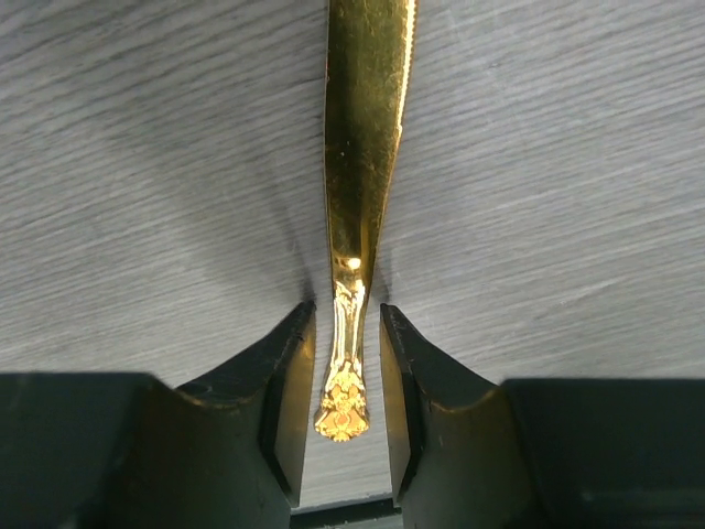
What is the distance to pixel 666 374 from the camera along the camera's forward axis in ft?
0.65

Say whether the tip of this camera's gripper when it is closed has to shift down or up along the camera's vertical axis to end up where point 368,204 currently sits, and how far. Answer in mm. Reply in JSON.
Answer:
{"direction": "up", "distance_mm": 34}

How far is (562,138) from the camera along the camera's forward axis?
11.5 cm

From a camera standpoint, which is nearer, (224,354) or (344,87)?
(344,87)

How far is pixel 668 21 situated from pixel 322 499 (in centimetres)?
28.6

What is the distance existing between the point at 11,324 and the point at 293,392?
12.0cm

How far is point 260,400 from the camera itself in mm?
69

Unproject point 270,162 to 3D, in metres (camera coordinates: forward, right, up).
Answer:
(0.114, -0.022, 0.027)

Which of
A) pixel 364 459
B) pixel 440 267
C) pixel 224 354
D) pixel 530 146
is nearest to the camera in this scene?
pixel 530 146

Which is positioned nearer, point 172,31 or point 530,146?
point 172,31

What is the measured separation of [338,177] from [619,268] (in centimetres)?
10.6

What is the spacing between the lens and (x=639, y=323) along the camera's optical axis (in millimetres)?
171

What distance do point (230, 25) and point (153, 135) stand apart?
0.03m

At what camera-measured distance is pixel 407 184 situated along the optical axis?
121mm

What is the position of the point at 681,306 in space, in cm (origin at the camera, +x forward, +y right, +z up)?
(16.5, 12.7, -1.7)

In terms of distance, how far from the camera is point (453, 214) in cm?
13.0

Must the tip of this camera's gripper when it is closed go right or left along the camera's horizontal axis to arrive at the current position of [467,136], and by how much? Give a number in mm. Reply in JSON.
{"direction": "right", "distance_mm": 33}

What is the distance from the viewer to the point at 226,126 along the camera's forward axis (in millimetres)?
107

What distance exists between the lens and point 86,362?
16.6cm

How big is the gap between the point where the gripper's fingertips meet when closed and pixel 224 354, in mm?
54

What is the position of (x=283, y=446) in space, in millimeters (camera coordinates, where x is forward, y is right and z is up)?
(82, -13, -35)

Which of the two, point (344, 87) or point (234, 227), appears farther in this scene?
point (234, 227)

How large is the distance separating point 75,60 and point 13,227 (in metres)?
0.06

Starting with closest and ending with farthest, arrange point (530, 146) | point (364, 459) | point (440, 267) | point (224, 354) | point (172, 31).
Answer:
point (172, 31) < point (530, 146) < point (440, 267) < point (224, 354) < point (364, 459)

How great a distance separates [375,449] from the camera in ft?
0.76

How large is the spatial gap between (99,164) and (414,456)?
10.5cm

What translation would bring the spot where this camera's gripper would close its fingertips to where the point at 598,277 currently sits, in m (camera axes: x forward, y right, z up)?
(0.002, 0.089, 0.013)
